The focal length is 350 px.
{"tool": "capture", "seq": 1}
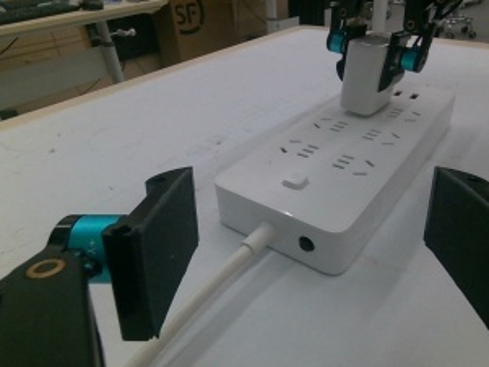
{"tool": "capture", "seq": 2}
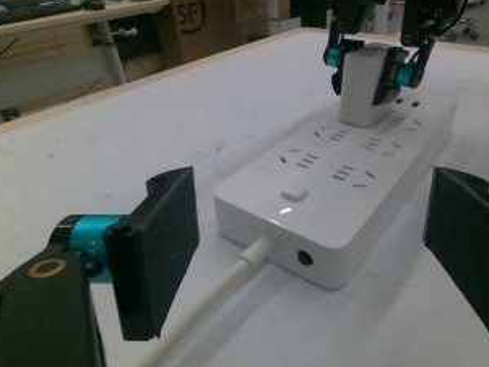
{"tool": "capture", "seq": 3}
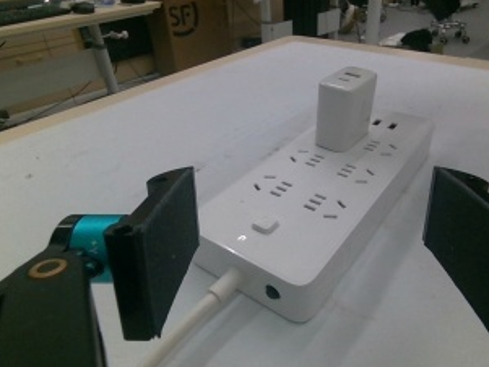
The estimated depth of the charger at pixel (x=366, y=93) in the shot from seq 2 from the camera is 243 mm.
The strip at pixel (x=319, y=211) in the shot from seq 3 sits 205 mm from the camera.
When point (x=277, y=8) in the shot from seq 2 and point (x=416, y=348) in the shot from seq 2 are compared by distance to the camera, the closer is point (x=416, y=348) in the shot from seq 2.
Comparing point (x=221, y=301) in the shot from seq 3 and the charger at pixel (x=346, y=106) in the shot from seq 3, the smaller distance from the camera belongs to point (x=221, y=301) in the shot from seq 3.
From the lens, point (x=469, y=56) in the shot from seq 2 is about 474 mm away.
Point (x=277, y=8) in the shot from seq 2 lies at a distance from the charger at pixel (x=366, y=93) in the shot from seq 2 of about 2256 mm.
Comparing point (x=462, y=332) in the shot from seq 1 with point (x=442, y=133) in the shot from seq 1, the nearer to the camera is point (x=462, y=332) in the shot from seq 1.
